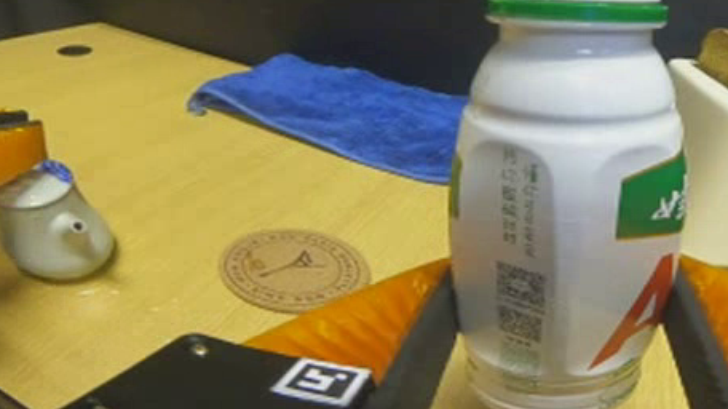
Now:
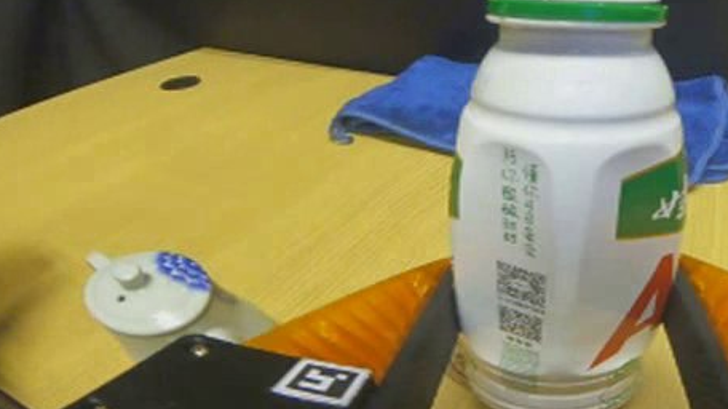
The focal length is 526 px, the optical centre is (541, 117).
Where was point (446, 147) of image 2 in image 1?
[284, 129]
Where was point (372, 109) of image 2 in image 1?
[225, 90]
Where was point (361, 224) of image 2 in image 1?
[193, 170]
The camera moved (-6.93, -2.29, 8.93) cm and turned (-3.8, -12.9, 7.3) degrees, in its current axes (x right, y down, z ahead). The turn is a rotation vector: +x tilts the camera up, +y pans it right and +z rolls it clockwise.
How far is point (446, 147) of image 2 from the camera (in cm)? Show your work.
Same point in image 1: (284, 129)
Lens distortion: too large to triangulate
Depth ≈ 39.5 cm
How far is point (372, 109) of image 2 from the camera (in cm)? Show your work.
Same point in image 1: (225, 90)
Lens distortion: too large to triangulate
Depth ≈ 42.4 cm
